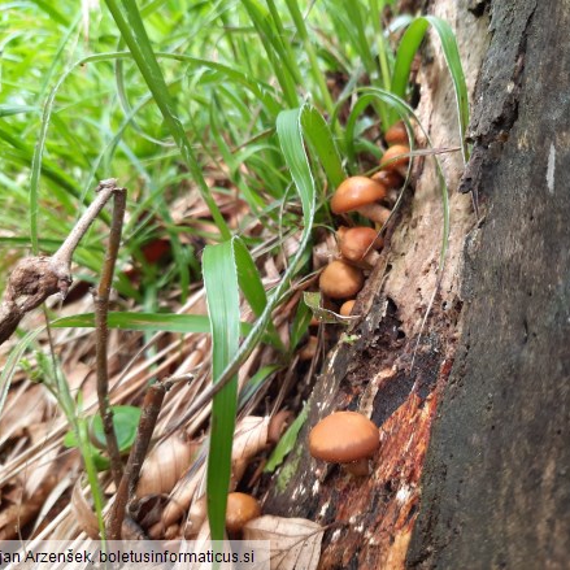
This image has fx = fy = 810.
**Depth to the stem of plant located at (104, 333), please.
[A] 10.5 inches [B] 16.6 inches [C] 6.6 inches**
A

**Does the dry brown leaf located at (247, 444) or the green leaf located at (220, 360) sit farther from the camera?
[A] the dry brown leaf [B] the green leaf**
A

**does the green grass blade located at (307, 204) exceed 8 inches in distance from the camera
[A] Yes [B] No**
A

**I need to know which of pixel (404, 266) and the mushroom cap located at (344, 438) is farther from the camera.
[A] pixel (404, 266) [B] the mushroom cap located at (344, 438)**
A

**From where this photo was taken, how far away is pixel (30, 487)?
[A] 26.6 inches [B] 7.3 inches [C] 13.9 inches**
C

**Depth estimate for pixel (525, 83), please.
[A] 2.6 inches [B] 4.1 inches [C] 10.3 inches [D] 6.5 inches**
C

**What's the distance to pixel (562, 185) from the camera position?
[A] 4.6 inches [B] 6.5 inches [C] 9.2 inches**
C

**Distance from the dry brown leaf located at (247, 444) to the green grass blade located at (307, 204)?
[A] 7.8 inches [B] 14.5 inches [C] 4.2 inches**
C

